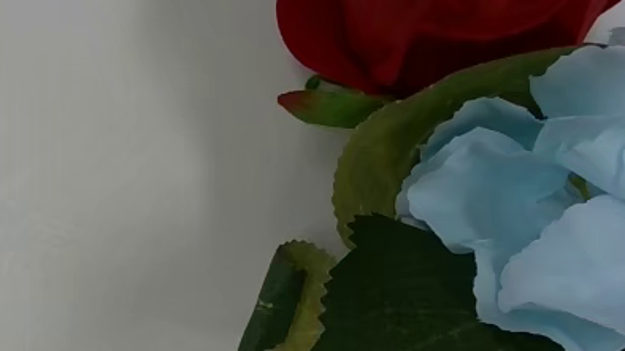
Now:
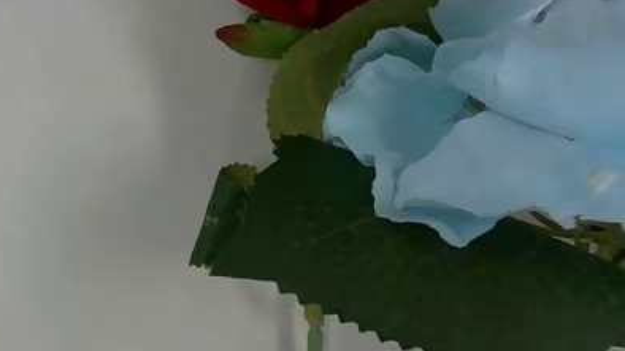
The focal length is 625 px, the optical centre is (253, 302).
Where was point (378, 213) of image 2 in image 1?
[481, 318]
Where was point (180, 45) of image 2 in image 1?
[230, 108]
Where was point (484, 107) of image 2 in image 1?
[599, 191]
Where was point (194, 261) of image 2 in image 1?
[243, 349]
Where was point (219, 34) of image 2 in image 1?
[282, 100]
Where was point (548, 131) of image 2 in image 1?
out of view
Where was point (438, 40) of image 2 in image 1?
[539, 114]
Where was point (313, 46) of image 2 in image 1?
[391, 117]
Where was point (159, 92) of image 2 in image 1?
[206, 159]
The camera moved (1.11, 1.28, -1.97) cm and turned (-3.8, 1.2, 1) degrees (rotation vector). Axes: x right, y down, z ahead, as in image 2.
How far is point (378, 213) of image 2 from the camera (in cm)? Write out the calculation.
In image 1: (481, 318)
Lens distortion: small
With the camera's turn undone = (481, 318) rotated by (3.8, -1.2, -1) degrees = (466, 273)
Parallax in x = 466 - 378 = 88 px
Pixels from centre = 466 - 253 = 213 px
Depth = (focal length * move right - pixels from centre * move ahead) / parallax = (625 * 1.11 - 213 * (-1.97)) / 88 = (693.75 - (-419.61)) / 88 = 1113.36 / 88 = 12.7 cm
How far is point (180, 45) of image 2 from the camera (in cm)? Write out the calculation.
In image 1: (230, 108)
Lens distortion: small
With the camera's turn undone = (230, 108) rotated by (3.8, -1.2, -1) degrees = (212, 62)
Parallax in x = 212 - 180 = 32 px
Pixels from centre = 212 - 253 = -41 px
Depth = (focal length * move right - pixels from centre * move ahead) / parallax = (625 * 1.11 - (-41) * (-1.97)) / 32 = (693.75 - 80.77) / 32 = 612.98 / 32 = 19.2 cm
